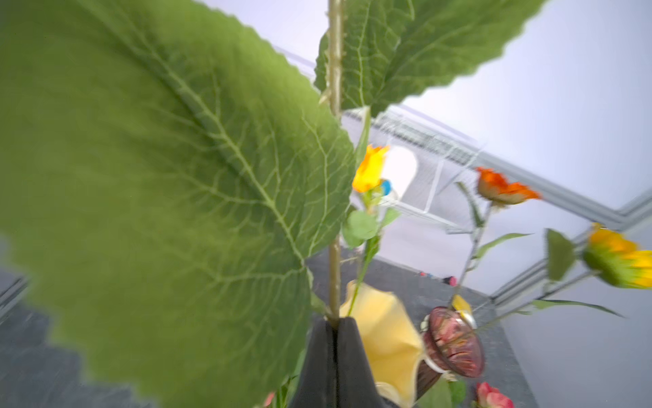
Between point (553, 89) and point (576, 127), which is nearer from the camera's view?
point (553, 89)

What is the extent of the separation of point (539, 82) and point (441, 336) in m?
0.486

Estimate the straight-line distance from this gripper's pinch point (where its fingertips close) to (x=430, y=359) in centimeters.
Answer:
37.5

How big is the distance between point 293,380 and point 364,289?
14.9 centimetres

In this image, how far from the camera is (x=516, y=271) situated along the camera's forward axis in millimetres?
739

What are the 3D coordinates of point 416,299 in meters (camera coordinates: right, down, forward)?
(0.258, 0.270, 0.671)

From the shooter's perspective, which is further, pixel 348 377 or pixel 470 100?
pixel 470 100

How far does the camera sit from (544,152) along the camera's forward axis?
1.701 feet

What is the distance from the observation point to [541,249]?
2.215 ft

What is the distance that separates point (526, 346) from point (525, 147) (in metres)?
0.542

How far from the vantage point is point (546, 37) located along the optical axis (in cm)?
40.3

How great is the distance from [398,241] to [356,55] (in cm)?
69.3

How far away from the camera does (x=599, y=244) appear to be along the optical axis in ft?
1.044

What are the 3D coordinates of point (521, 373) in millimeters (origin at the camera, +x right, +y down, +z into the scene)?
(525, 441, 623)

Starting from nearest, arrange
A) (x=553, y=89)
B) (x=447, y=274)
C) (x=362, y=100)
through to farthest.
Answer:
(x=362, y=100), (x=553, y=89), (x=447, y=274)

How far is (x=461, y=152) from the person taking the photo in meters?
0.532

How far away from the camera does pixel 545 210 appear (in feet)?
1.976

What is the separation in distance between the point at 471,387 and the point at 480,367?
0.941ft

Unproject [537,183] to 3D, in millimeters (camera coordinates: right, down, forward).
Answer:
(488, -37, 534)

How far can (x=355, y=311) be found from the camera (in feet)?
1.210

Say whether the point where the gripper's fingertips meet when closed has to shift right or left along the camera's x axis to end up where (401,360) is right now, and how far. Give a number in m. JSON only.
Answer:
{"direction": "right", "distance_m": 0.102}

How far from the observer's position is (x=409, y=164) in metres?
0.463

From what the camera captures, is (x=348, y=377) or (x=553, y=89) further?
(x=553, y=89)

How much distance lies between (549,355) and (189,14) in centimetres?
93.2

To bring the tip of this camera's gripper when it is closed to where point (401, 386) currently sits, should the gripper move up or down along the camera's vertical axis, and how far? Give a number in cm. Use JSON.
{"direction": "down", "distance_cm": 16.5}

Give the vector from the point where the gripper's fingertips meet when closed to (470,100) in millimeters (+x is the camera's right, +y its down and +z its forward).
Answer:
(295, -246, 381)

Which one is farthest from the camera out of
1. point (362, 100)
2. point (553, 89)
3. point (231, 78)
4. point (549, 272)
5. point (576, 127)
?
point (576, 127)
